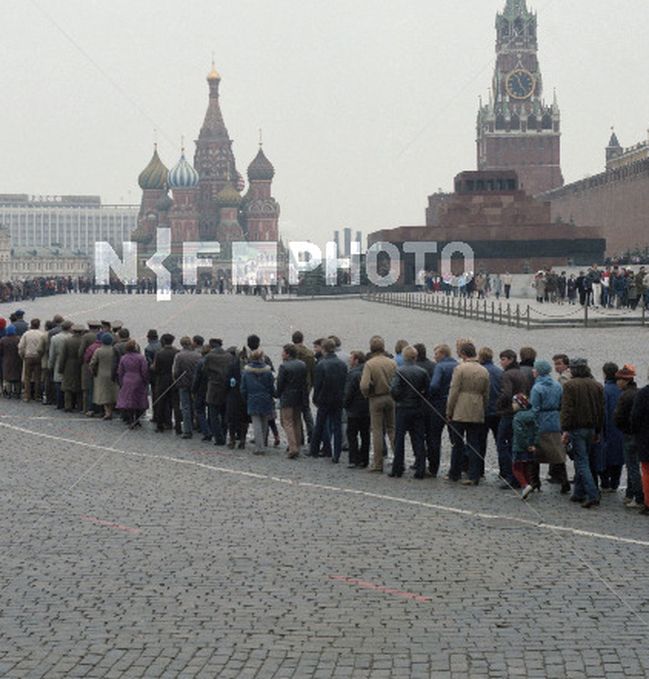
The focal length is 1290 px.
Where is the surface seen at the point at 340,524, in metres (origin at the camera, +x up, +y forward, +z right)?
(-1.35, 9.51, 0.12)

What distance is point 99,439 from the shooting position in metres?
14.1

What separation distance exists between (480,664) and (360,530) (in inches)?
123

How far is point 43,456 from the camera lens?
1267 cm

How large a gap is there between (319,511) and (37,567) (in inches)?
104

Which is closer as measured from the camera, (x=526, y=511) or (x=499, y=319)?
(x=526, y=511)

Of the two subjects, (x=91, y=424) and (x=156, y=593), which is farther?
(x=91, y=424)

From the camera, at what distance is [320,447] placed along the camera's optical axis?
13429 mm

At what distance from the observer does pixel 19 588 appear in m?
7.54

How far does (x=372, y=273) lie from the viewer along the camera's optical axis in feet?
221

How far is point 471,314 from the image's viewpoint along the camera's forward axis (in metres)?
36.9

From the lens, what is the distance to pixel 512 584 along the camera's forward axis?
768 centimetres

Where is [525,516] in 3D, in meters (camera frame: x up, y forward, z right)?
(-1.34, 9.87, 1.52)

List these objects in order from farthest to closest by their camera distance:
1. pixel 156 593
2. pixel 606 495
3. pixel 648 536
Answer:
pixel 606 495
pixel 648 536
pixel 156 593

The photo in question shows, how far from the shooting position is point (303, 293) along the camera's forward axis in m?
66.3

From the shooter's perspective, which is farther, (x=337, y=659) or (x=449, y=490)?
(x=449, y=490)

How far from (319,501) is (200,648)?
4.16m

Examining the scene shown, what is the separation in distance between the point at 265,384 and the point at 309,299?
49.2m

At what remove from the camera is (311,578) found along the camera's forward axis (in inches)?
307

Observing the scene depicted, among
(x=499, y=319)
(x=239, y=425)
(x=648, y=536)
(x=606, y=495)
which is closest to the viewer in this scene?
(x=648, y=536)

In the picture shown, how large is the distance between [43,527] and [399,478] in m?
3.80

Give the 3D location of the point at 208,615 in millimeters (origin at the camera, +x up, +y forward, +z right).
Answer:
(-1478, 6996, -625)

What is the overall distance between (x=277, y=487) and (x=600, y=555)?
137 inches
